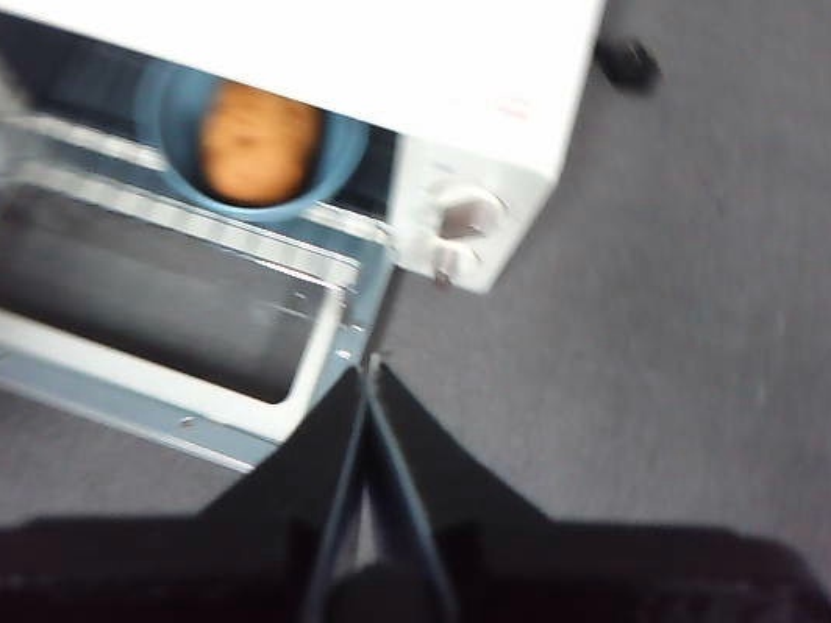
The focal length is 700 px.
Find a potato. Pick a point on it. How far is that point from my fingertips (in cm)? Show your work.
Where the fingertips would meet: pixel (372, 381), depth ≈ 13.4 cm
Potato: pixel (255, 142), depth ≈ 38.6 cm
Forward = object depth - fingertip depth = 38.6 - 13.4 = 25.2 cm
Right of the fingertips ≈ -6.5 cm
Down from the fingertips ≈ -8.3 cm
Distance = √(forward² + right² + down²) = √(25.2² + (-6.5)² + (-8.3)²) = 27.3 cm
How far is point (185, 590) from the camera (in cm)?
5.3
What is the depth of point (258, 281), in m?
0.50
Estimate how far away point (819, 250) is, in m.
0.53
